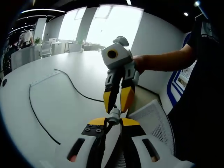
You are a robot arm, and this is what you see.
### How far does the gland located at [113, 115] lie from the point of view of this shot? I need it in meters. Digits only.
0.12

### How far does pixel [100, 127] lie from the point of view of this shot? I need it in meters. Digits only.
0.08

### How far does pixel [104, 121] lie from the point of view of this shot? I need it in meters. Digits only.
0.10

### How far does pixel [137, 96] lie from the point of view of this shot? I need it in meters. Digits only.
1.96

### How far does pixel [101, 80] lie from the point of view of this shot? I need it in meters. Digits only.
0.59

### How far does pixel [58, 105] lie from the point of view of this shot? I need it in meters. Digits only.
0.27

